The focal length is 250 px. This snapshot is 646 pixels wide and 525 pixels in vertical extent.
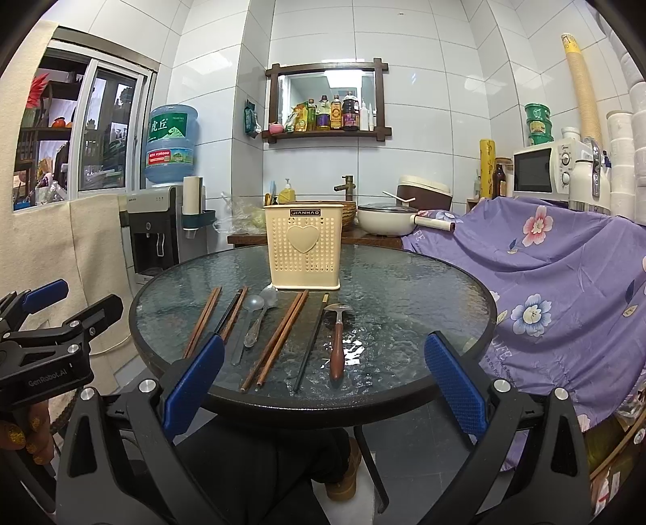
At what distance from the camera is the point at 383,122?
4.143ft

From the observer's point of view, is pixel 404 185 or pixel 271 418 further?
pixel 404 185

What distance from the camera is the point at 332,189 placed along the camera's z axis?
56.70 inches

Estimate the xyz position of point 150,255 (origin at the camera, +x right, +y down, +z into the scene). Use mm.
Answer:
(-833, -26, 992)

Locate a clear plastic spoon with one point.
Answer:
(253, 303)

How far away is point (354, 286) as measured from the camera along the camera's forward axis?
48.3 centimetres

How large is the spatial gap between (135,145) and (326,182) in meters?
1.146

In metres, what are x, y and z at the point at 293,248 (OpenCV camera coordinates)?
(-0.053, -0.021, 0.445)

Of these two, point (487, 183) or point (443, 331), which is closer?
point (443, 331)

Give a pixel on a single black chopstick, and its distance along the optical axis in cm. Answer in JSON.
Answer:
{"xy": [311, 343], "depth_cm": 28.6}

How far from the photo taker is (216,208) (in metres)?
1.148

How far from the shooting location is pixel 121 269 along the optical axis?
3.017 ft

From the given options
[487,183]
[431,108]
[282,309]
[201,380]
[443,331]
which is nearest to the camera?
[201,380]

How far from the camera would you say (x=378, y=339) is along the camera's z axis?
0.976 feet

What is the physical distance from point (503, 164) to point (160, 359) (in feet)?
4.893

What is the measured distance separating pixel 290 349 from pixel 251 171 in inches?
49.56

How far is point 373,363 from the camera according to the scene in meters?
0.251

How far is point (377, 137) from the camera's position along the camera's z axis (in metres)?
1.290

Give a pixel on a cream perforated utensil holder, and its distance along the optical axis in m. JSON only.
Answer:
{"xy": [304, 253], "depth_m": 0.446}

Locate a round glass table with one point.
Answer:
[404, 283]

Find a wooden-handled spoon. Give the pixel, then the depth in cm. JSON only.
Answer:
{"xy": [337, 347], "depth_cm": 25.7}

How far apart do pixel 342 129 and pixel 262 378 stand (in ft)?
4.444
